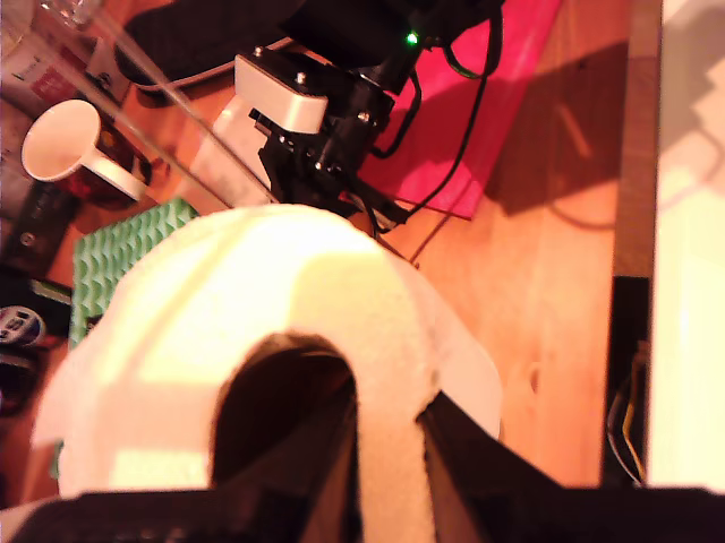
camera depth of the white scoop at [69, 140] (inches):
18.5
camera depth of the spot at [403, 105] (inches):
18.3
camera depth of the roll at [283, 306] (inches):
4.3
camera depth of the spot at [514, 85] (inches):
17.3
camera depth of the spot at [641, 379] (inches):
13.6
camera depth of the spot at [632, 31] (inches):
16.8
